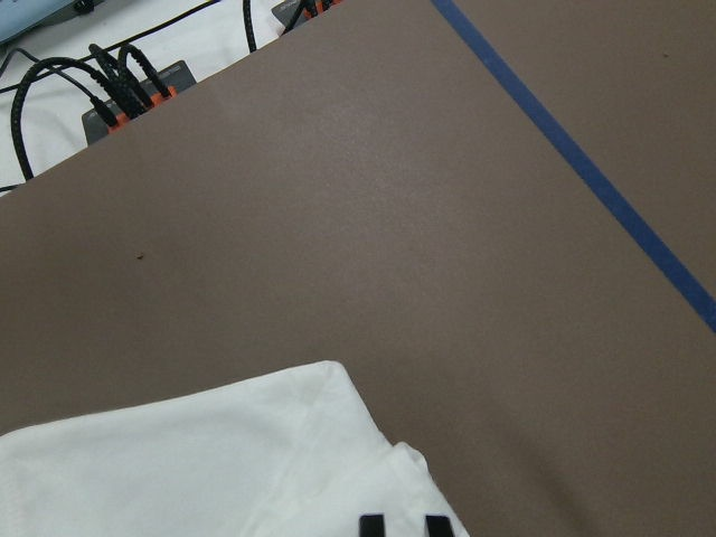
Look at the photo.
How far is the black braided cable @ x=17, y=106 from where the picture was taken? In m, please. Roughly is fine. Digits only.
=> 0.31
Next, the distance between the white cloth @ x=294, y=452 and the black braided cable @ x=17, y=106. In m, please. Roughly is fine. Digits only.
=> 0.26
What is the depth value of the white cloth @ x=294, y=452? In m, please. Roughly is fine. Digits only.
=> 0.23
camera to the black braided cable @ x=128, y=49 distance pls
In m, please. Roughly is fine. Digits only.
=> 0.34
